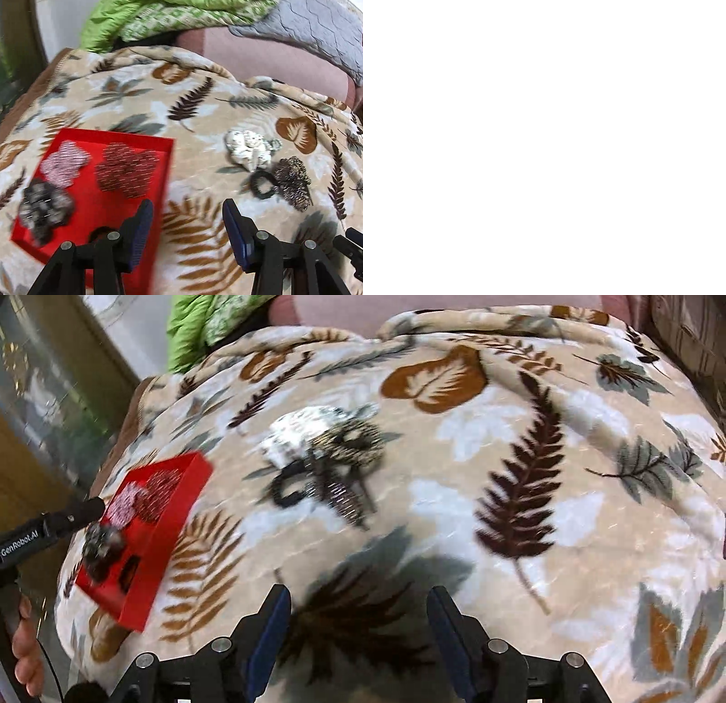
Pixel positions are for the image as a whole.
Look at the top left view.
Distance to the leaf-print blanket at (204, 129) exceeds distance to the red tray at (160, 222) by how much? The camera's distance to the leaf-print blanket at (204, 129) is greater than its distance to the red tray at (160, 222) by 124 millimetres.
Report the depth value at point (62, 216). Point (62, 216) has a depth from the camera of 173 millimetres.
depth of point (219, 285) The camera depth at point (219, 285) is 152 millimetres.
